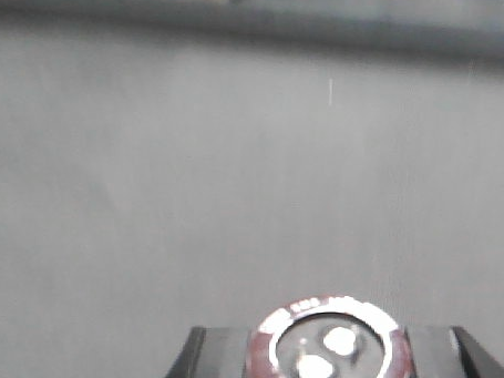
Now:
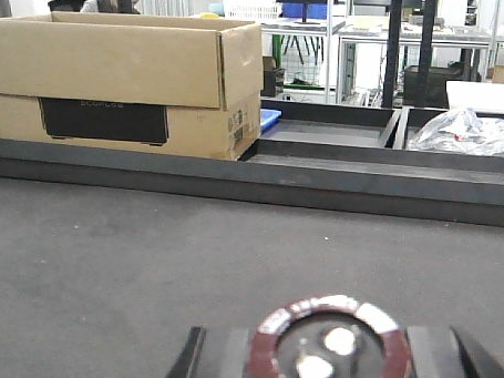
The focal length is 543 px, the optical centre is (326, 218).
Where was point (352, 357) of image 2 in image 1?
moved
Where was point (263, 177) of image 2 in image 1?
[255, 13]
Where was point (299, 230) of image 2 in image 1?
[300, 76]
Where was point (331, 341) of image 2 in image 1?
moved
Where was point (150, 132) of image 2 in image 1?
out of view
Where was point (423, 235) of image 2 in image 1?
[443, 80]
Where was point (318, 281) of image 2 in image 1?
[323, 136]
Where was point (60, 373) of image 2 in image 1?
[36, 245]
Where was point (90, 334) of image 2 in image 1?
[67, 200]
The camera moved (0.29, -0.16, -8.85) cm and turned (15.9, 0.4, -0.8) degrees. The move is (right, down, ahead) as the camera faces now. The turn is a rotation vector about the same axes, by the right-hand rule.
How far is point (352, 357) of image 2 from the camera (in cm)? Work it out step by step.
Match in image 1: it moved, so can't triangulate
Depth by eye: about 9.7 cm
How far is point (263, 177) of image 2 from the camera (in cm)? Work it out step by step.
Match in image 1: (255, 13)
Lens distortion: small
With the camera's turn undone = (255, 13) rotated by (-15.9, -0.4, 0.8) degrees = (257, 172)
Parallax in x = 257 - 263 = -6 px, too small to triangulate
Depth by eye: about 97.7 cm
